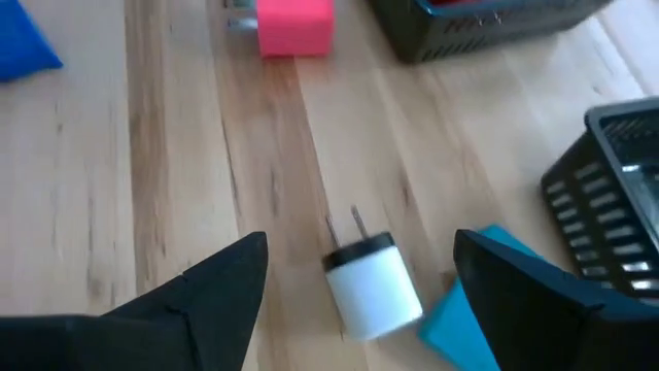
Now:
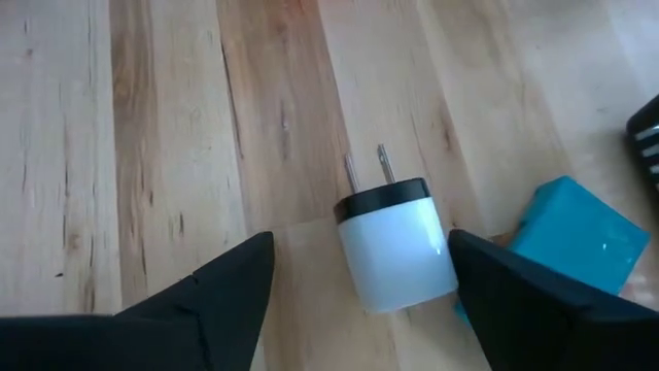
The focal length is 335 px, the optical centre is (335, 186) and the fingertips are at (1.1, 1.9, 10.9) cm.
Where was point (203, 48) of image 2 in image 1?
[206, 123]
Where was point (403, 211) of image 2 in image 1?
[376, 259]
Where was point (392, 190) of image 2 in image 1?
[367, 243]
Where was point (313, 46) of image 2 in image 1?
[297, 120]
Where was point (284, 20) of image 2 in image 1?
[273, 99]
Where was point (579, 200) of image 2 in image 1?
[506, 244]
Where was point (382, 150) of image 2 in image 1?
[355, 209]
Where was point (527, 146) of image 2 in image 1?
[468, 200]
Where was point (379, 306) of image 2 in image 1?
[364, 335]
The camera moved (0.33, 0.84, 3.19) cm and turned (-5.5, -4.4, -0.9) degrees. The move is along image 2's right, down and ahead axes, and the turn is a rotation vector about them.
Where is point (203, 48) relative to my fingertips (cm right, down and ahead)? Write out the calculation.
Match in image 1: (206, 123)
Lens distortion: small
Corrected for the turn = (206, 123) rotated by (5.5, 4.4, 0.9) degrees = (233, 89)
Parallax in y = 89 - 48 = 41 px
Pixels from centre = 89 - 186 = -97 px
Depth = (focal length * move down - pixels from centre * move ahead) / parallax = (335 * 0.84 - (-97) * 3.19) / 41 = (281.4 - (-309.43)) / 41 = 590.83 / 41 = 14.4 cm
Right of the camera = (x - centre x) * depth / focal length = (203 - 335) * 14.4 / 335 = -5.7 cm
Down from the camera = (y - centre y) * depth / focal length = (48 - 186) * 14.4 / 335 = -5.9 cm
Offset = (right, down, depth) - fingertips = (-5.7, -5.9, 14.4) - (1.1, 1.9, 10.9) = (-6.8, -7.8, 3.5) cm
Would closing now pinch that exact spot? no
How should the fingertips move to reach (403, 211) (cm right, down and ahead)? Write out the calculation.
Match in image 1: (376, 259)
Lens distortion: small
Corrected for the turn = (376, 259) rotated by (5.5, 4.4, 0.9) degrees = (401, 227)
Parallax in y = 227 - 211 = 16 px
Pixels from centre = 227 - 186 = 41 px
Depth = (focal length * move down - pixels from centre * move ahead) / parallax = (335 * 0.84 - 41 * 3.19) / 16 = (281.4 - 130.79) / 16 = 150.61 / 16 = 9.4 cm
Right of the camera = (x - centre x) * depth / focal length = (403 - 335) * 9.4 / 335 = 1.9 cm
Down from the camera = (y - centre y) * depth / focal length = (211 - 186) * 9.4 / 335 = 0.7 cm
Offset = (right, down, depth) - fingertips = (1.9, 0.7, 9.4) - (1.1, 1.9, 10.9) = (0.8, -1.2, -1.5) cm
Would closing now pinch that exact spot? maybe
